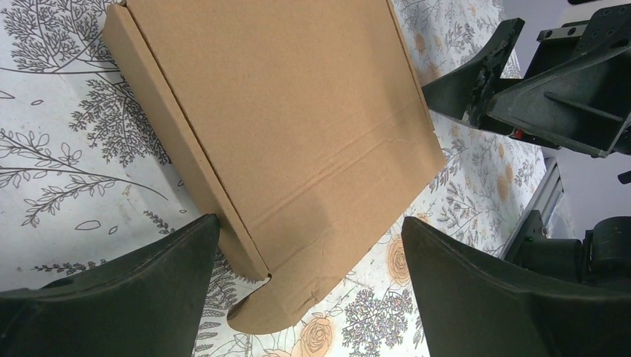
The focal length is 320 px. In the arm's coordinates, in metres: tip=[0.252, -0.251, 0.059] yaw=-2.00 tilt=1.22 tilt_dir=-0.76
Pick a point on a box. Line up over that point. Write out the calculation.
Box: pixel (272, 82)
Spot straight below the gripper: (295, 223)
Offset right in the picture ~ -0.018 m
Offset up in the picture ~ 0.069 m
Picture right, in the arm's axes = (cos(yaw), sin(yaw)) = (cos(-2.00), sin(-2.00)) = (-0.416, -0.909)
Picture up, in the arm's axes = (-sin(yaw), cos(yaw)) = (0.909, -0.416)
Move = offset right * picture right + offset up * picture up = -0.018 * (-0.416, -0.909) + 0.069 * (0.909, -0.416) = (0.070, -0.012) m
Goal = tip + move = (0.252, -0.251) + (0.070, -0.012) = (0.322, -0.263) m
Length of the move = sqrt(0.070**2 + (-0.012)**2) = 0.071 m
Lined up before the move (within 0.02 m)? 0.071 >= 0.02, so no
